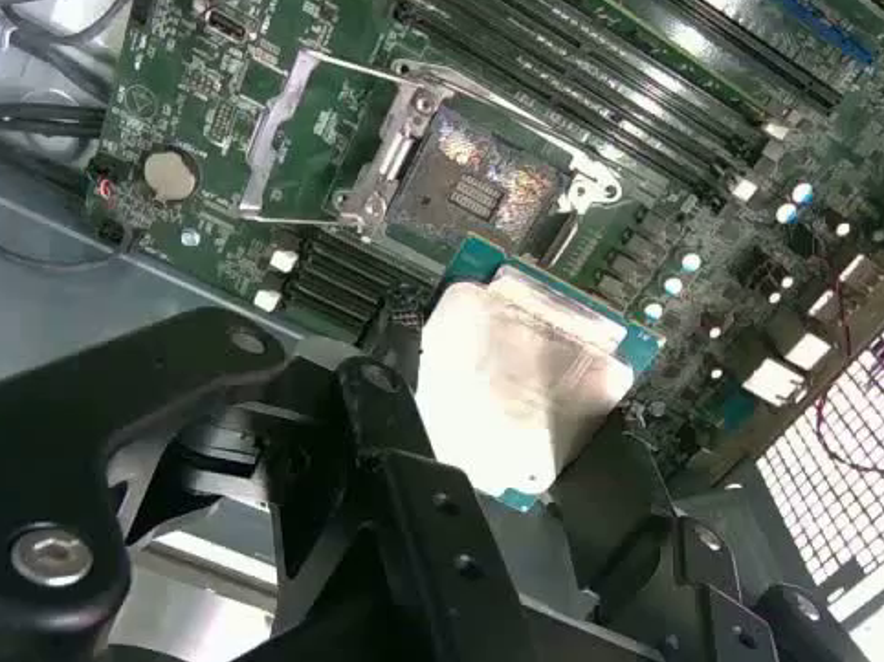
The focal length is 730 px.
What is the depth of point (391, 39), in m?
0.265
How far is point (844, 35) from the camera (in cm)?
25.6
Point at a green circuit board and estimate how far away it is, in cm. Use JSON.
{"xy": [714, 99], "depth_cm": 27.2}
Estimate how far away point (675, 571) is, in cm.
10.7
